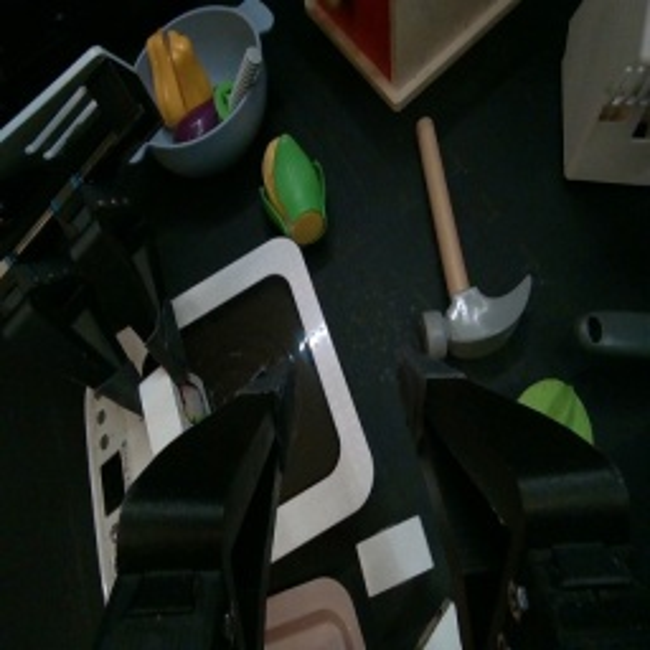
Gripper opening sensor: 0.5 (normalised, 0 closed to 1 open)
Q1. Camera-to-toy hammer located at 458,267 range?
A1. 27.3 centimetres

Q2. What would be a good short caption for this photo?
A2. Robot gripper above toys on a dark surface

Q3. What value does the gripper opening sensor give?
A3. 0.5 (normalised)

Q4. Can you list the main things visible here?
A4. Black gripper fingers, bowl of toy food, toy corn, claw hammer, white-framed dark panel, white paper piece, pink tray, green leaf-like object

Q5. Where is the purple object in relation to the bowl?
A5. Inside the bowl

